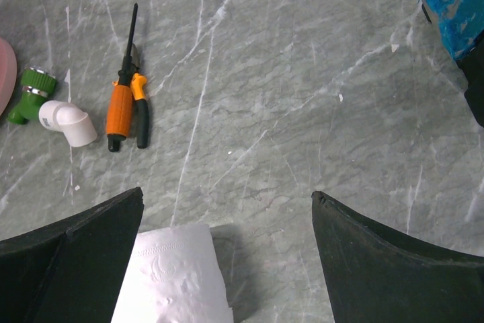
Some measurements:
1. If this photo were printed on clear film and viewed from the front, would the white elbow be on the left or right of the plain white roll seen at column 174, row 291?
Left
2. After a 180-degree roll of the camera about its lens axis, is the plain white roll pictured to the right or left of the white elbow?
Left
3. Scrolling through this picture from its lower end, which of the white elbow or the plain white roll do you come across first?
The plain white roll
